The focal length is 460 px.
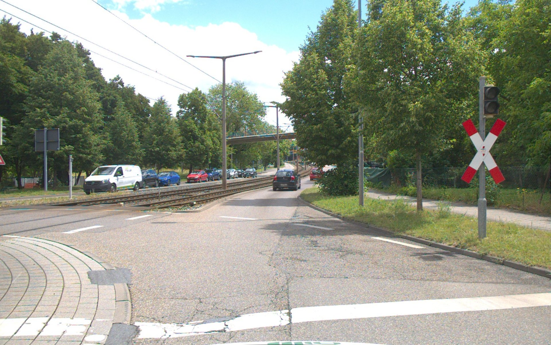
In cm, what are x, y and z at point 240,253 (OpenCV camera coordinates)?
(-74, 147, 855)

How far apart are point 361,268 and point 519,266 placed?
264cm

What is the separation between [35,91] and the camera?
34814 mm

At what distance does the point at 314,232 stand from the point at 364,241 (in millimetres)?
1736

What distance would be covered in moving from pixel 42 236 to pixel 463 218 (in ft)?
32.6

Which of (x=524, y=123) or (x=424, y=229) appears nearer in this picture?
(x=424, y=229)

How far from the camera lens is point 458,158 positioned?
2581 centimetres

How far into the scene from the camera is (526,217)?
12.0 meters

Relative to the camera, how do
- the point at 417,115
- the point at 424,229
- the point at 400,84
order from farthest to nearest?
the point at 400,84 → the point at 417,115 → the point at 424,229

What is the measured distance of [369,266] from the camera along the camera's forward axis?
7.60 metres

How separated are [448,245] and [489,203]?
7219 mm

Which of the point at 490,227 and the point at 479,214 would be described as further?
the point at 479,214

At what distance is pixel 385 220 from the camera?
1274cm

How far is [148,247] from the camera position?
29.6ft

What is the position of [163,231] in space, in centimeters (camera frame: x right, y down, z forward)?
(-285, 144, 1136)

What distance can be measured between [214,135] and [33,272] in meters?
63.2

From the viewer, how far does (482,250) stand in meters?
8.43

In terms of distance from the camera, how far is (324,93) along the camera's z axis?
21.0m

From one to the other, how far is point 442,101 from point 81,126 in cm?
2964

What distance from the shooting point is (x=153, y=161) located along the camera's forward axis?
179ft

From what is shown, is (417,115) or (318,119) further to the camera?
(318,119)

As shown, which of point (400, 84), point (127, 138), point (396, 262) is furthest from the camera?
point (127, 138)

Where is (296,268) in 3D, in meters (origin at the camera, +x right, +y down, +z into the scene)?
(0.26, 1.49, 7.34)
